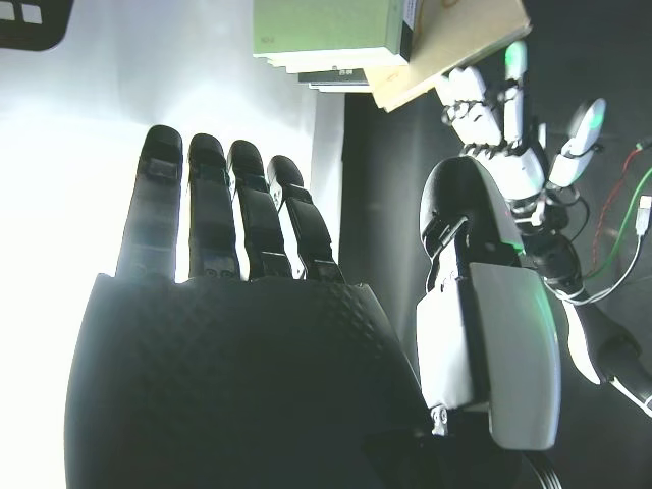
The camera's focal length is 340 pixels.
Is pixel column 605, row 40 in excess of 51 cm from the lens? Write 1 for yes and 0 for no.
1
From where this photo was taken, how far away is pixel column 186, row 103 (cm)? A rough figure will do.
55 cm
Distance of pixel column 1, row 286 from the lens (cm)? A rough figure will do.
40 cm
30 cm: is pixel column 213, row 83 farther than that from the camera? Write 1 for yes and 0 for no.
1
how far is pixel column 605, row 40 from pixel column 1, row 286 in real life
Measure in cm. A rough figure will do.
117 cm
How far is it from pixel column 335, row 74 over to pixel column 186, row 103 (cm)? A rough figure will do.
26 cm
